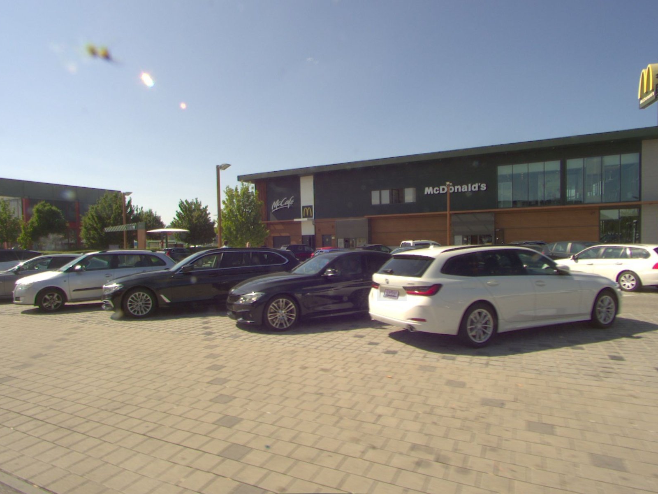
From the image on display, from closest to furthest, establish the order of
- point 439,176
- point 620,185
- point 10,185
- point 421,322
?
point 421,322
point 620,185
point 439,176
point 10,185

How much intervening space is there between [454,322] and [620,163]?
35.5 meters

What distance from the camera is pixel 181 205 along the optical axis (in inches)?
1758

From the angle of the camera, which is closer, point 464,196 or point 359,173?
point 464,196

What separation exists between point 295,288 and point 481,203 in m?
33.6

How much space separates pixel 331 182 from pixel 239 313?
37.3 m

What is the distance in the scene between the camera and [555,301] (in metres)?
6.49

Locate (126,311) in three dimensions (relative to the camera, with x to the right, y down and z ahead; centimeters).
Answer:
(-445, 136, 874)

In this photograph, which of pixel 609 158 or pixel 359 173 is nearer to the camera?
pixel 609 158

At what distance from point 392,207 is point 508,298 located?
3531 cm

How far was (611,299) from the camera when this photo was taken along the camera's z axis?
707 centimetres

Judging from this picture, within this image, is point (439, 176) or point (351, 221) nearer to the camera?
point (439, 176)

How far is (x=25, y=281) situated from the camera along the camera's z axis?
10.0 meters

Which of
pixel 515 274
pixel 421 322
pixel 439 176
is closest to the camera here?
pixel 421 322

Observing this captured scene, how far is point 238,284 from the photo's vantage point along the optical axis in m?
8.14

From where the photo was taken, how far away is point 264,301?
715 cm

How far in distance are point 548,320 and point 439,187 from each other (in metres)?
33.8

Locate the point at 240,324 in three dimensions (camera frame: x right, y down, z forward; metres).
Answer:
(-1.76, 1.49, 7.98)

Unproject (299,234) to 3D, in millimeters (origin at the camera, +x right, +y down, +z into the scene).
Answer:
(-3321, -1347, 45553)

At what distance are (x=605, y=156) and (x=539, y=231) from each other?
7.34m

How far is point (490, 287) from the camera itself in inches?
236

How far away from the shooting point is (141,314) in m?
8.87

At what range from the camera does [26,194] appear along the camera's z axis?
62.9m
